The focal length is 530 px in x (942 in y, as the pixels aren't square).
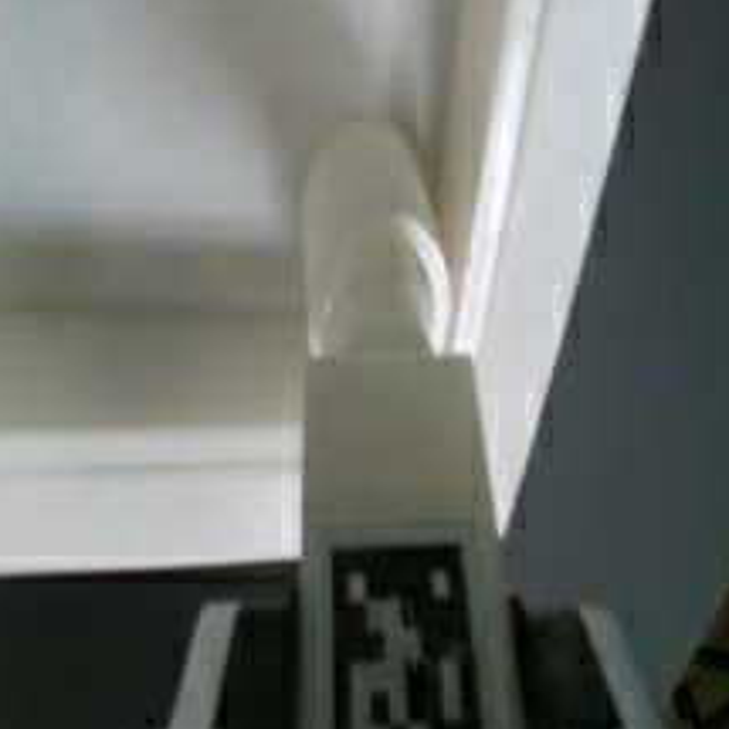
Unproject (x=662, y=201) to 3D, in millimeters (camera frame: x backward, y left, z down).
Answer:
(-157, -88, -27)

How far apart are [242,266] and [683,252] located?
133mm

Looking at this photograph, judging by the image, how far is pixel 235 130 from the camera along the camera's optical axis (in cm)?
12.7

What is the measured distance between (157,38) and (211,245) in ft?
0.10

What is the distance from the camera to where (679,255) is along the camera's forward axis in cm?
16.6

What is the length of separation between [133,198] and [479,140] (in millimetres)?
82

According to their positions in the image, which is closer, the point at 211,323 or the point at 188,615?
the point at 211,323

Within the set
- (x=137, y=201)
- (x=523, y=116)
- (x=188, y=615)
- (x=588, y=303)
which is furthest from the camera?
(x=188, y=615)

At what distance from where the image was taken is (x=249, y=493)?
13.5 cm

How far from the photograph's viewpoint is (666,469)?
205mm

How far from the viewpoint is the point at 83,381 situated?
0.420ft

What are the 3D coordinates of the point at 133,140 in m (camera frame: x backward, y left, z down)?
(-0.124, 0.053, -0.029)

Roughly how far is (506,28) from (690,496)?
0.547 ft

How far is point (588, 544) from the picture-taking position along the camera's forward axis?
217 millimetres

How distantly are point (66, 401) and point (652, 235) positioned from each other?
162mm

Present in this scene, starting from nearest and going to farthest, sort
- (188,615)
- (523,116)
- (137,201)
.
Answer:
(523,116)
(137,201)
(188,615)

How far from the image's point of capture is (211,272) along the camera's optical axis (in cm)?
14.0

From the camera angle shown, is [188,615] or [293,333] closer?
[293,333]

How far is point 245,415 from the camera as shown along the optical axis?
0.13 meters

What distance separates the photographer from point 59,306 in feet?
0.45

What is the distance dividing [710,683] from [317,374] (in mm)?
1937

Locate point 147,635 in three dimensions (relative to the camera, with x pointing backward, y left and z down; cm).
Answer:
(-19.8, 8.0, 5.6)

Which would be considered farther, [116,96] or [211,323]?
[211,323]
